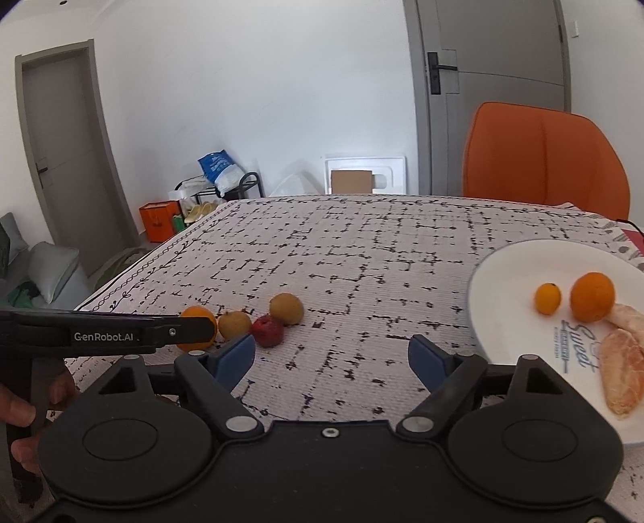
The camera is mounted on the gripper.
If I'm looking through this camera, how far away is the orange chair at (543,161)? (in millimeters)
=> 565
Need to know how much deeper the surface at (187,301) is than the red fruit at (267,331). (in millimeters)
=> 60
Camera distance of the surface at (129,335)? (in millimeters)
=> 132
